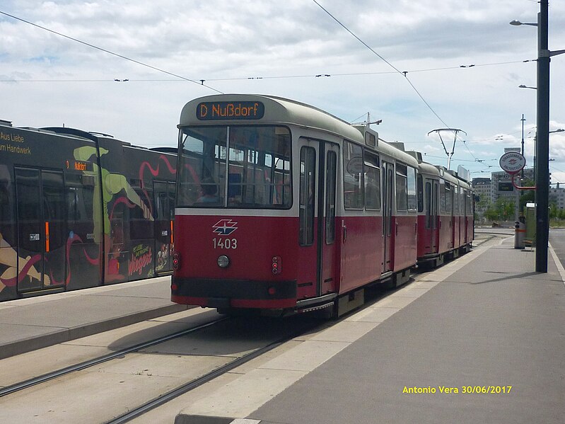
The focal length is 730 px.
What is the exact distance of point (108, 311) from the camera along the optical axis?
1166 cm

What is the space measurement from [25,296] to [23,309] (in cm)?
148

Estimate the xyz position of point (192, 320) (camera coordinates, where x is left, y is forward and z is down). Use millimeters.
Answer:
(1473, 12039, 1775)

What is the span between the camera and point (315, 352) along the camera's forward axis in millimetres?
8734

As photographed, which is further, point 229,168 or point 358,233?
point 358,233

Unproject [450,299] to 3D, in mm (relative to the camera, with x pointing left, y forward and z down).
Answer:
(-3146, 13719, 1626)

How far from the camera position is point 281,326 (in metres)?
11.3

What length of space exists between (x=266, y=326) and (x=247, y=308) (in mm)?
1597

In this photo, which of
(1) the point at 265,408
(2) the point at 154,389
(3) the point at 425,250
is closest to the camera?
(1) the point at 265,408

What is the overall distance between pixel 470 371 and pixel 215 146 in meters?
4.56

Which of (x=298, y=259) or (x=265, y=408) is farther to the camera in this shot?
(x=298, y=259)

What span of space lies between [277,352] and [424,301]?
487 cm

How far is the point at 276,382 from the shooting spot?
22.5ft

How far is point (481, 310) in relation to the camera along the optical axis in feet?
39.7

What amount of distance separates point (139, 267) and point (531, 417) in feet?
41.8

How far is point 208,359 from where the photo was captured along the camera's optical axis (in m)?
8.81

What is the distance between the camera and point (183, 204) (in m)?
10.1

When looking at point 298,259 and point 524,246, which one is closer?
point 298,259

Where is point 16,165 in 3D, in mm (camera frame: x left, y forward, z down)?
(4631, 12781, -801)

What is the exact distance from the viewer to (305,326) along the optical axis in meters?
11.3

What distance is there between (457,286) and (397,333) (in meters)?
7.09

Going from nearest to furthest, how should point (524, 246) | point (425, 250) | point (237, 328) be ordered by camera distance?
point (237, 328) → point (425, 250) → point (524, 246)

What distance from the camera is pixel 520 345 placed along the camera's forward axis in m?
8.94
